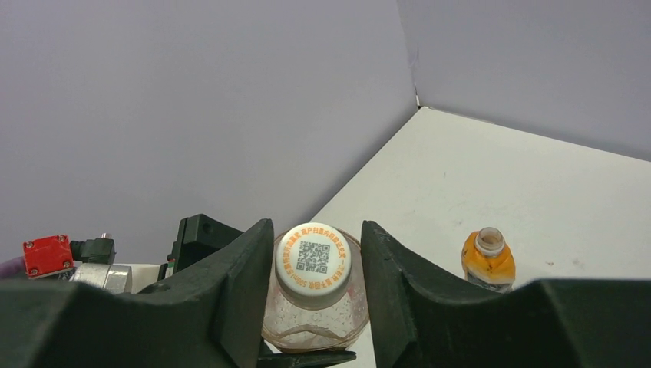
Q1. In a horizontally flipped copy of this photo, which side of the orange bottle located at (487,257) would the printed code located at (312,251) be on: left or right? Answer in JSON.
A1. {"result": "right"}

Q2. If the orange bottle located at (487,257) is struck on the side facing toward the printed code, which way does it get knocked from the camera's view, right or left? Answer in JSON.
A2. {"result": "right"}

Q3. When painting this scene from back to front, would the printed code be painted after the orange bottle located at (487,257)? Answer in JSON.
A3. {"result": "yes"}

